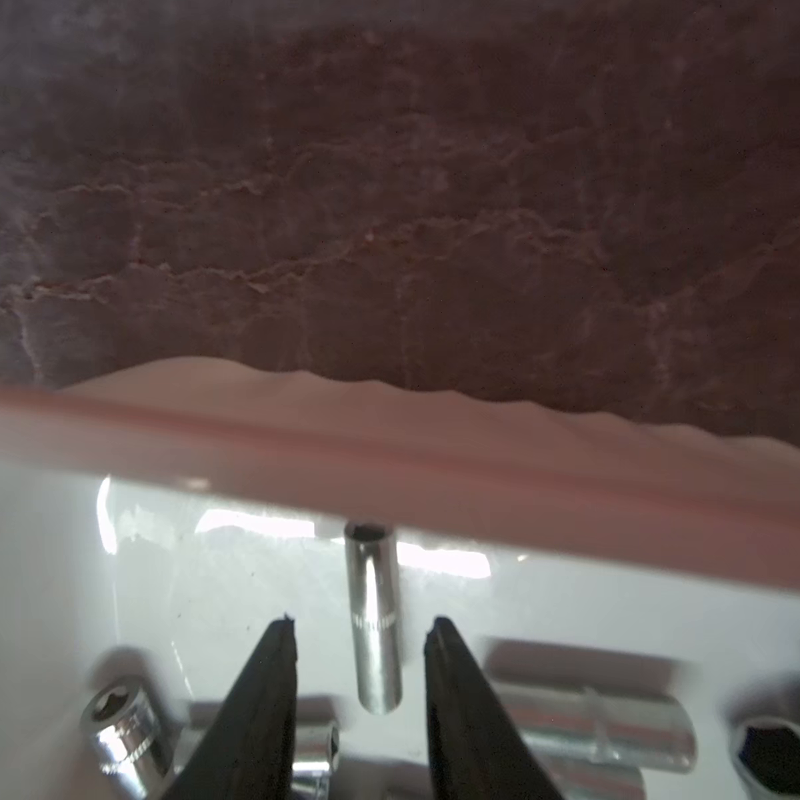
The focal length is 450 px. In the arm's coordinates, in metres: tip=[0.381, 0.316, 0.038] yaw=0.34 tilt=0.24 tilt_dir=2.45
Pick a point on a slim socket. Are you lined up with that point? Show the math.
Slim socket: at (374, 624)
Where the gripper would land: (363, 604)
Offset right in the picture ≈ 0.002 m
Offset up in the picture ≈ -0.005 m
Picture right, in the arm's axes = (cos(yaw), sin(yaw)) = (cos(0.34), sin(0.34)) = (0.943, 0.333)
Picture up, in the arm's axes = (-sin(yaw), cos(yaw)) = (-0.333, 0.943)
Move = offset right × picture right + offset up × picture up = 0.002 × (0.943, 0.333) + (-0.005) × (-0.333, 0.943) = (0.004, -0.004) m
New position = tip + move = (0.381, 0.316) + (0.004, -0.004) = (0.385, 0.312) m
Distance to move = √(0.004² + (-0.004)²) = 0.006 m
Lined up (within 0.02 m)? 0.006 < 0.02, so yes
